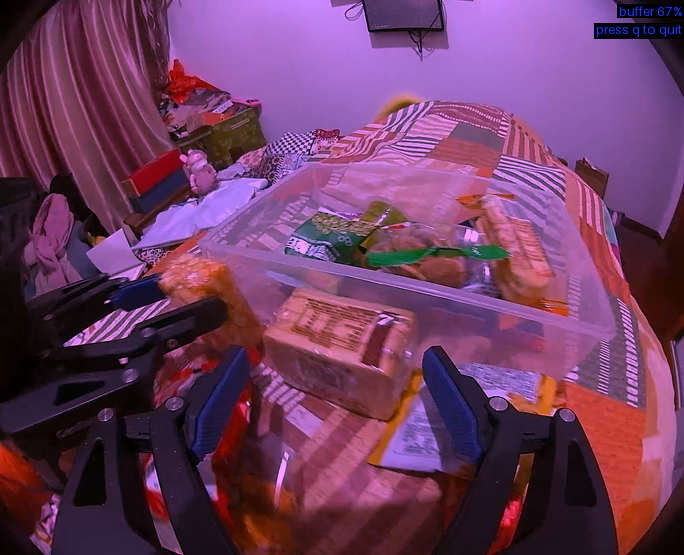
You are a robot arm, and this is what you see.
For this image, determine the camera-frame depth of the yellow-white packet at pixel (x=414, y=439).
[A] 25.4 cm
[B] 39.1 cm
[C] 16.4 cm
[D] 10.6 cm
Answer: D
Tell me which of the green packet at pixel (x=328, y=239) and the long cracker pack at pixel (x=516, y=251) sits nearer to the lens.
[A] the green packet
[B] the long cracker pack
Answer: B
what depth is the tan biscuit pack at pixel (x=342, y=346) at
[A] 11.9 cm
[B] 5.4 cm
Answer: A
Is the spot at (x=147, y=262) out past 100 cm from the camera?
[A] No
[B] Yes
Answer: A
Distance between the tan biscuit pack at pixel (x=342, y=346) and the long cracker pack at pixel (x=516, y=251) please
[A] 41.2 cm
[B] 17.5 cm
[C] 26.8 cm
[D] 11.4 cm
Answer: D
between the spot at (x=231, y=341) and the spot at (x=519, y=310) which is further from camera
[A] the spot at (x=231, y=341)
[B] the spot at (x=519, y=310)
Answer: A
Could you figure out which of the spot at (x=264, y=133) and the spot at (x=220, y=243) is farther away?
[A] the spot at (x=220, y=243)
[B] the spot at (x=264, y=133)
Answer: B
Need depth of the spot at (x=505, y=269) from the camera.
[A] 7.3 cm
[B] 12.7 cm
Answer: B
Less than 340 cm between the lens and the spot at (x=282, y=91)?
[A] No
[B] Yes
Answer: B
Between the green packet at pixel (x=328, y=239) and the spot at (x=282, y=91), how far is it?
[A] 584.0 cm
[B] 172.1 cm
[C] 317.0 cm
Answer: B
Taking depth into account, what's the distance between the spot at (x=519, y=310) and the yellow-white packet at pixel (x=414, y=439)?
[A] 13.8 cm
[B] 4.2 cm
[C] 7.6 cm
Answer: C
